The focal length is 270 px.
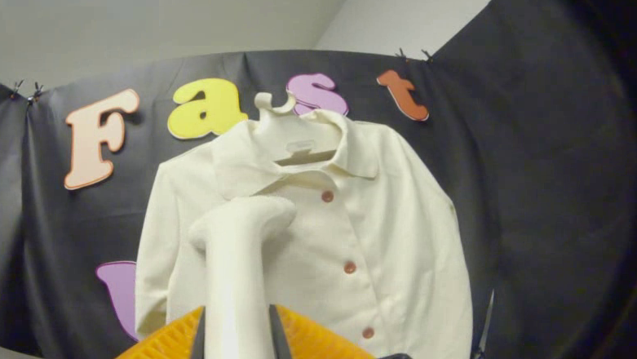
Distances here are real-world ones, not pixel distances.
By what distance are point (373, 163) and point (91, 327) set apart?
778mm

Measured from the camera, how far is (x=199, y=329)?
0.313 feet

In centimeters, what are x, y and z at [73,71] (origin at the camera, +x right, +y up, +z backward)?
(-185.8, 109.5, -130.2)

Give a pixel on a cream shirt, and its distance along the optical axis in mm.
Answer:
(368,240), 314 mm

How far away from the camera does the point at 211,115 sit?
708 mm

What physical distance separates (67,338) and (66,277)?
0.208m

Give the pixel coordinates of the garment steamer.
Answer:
[237,281]

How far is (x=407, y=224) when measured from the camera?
344 mm

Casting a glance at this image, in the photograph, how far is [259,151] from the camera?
31.5 centimetres

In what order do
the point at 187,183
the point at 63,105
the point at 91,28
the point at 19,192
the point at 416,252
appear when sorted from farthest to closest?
the point at 91,28
the point at 63,105
the point at 19,192
the point at 416,252
the point at 187,183

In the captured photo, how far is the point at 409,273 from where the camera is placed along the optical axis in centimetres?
30.6

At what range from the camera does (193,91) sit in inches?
28.67

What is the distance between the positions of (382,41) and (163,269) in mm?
1946

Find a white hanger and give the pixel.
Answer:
(278, 113)

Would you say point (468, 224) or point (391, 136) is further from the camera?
point (468, 224)

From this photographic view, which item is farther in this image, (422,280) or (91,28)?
(91,28)

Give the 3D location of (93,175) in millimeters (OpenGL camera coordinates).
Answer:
(-582, 21, -520)

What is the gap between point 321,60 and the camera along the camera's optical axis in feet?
3.222

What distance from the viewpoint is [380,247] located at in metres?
0.316

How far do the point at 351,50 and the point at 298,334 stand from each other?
7.449ft
